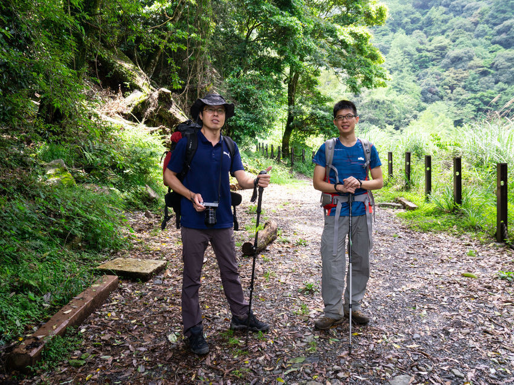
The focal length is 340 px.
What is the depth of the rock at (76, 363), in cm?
261.7
